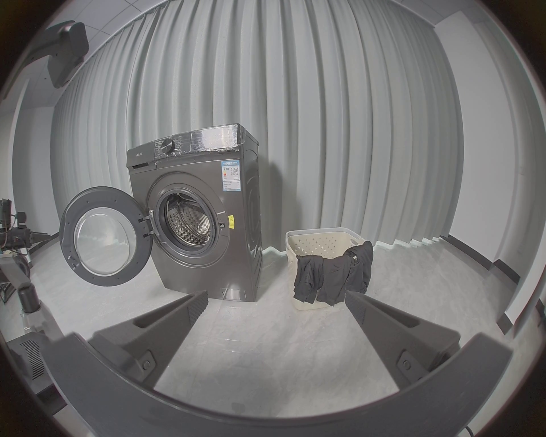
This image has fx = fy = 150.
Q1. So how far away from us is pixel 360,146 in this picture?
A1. The camera is 935mm from pixel 360,146.

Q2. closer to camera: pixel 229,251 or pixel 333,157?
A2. That would be pixel 229,251.

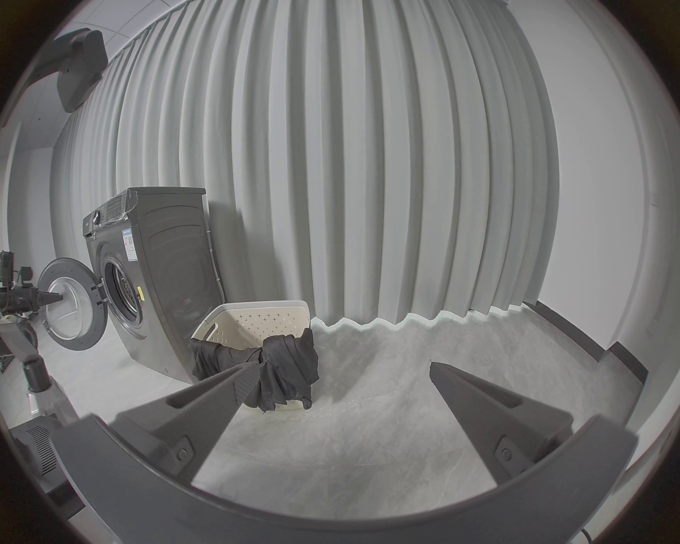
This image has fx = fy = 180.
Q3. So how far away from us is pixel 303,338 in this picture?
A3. The camera is 486mm from pixel 303,338.

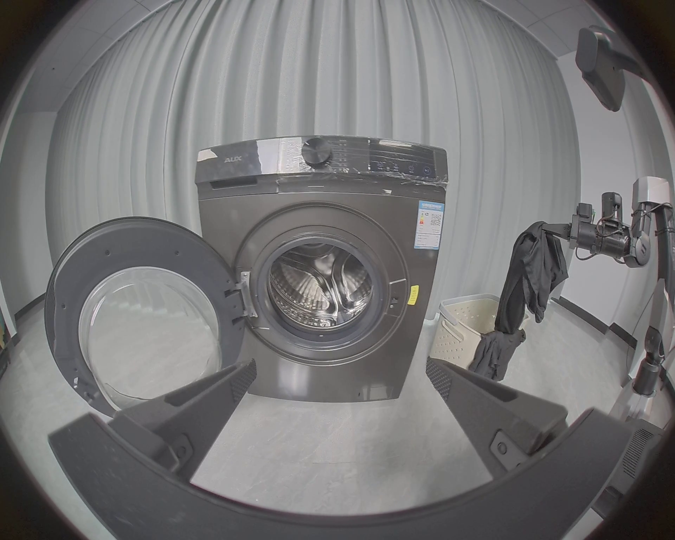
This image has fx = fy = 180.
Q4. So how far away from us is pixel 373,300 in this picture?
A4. The camera is 463mm from pixel 373,300.

